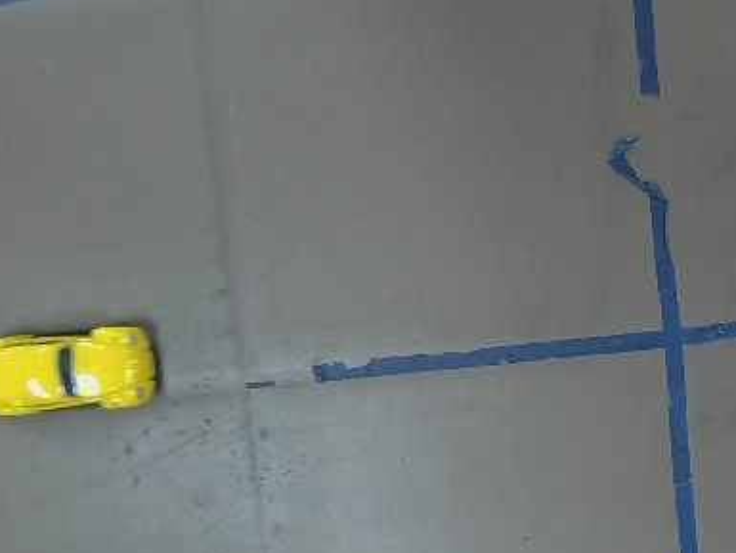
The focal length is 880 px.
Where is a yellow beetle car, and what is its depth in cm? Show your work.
Position in the image: (25, 376)
Edge pixels: (60, 335), (66, 405)
Size in pixels = sqrt((66 - 60)**2 + (405 - 335)**2) = 70 px
Real size ~ 4.1 cm
Depth = focal length * real size / size in pixels = 880 * 4.1 / 70 = 51.5 cm
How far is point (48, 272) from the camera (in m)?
0.530
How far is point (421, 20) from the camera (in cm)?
49.5
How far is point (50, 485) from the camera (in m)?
0.544
